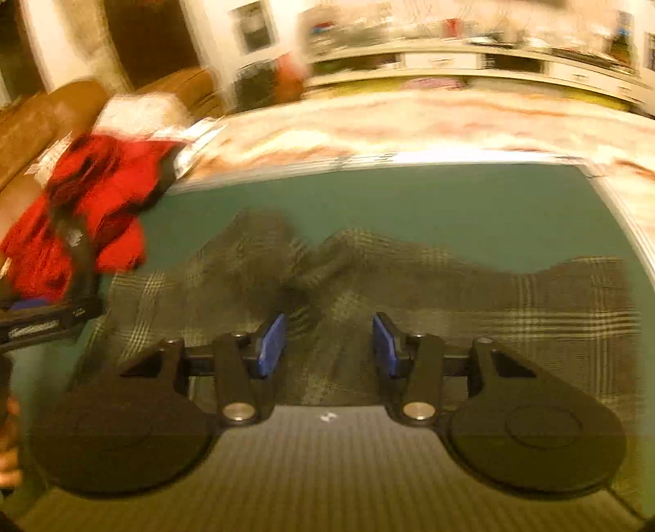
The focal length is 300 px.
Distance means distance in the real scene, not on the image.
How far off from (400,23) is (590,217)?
6.357ft

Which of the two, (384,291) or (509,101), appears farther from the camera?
(509,101)

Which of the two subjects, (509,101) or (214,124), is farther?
(214,124)

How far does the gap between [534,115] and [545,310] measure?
410 millimetres

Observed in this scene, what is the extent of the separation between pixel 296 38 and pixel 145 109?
1.23 metres

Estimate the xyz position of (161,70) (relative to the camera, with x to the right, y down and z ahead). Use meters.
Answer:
(-1.560, -1.648, 2.084)

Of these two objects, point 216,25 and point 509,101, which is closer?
point 509,101

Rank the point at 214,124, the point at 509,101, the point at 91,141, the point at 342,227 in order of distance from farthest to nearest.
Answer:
the point at 214,124 → the point at 509,101 → the point at 91,141 → the point at 342,227

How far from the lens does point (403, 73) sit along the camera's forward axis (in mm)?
1492

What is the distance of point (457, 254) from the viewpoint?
211 millimetres

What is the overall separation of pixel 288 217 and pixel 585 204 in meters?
0.30

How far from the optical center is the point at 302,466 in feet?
0.14

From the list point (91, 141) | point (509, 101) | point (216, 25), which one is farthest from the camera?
point (216, 25)

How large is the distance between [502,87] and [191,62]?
2.35 metres

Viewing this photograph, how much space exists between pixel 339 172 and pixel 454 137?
0.17 metres

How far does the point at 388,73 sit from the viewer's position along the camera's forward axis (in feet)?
4.99

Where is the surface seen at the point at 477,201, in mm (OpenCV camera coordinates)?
(131, -44, 247)

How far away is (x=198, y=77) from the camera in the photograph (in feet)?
3.94

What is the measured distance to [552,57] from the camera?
112.9 centimetres

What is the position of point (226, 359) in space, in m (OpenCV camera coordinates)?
(-0.030, 0.031, 0.078)

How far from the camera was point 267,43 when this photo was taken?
69.62 inches

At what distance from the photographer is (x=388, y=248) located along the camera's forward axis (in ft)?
0.68

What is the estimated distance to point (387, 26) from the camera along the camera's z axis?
150.6cm
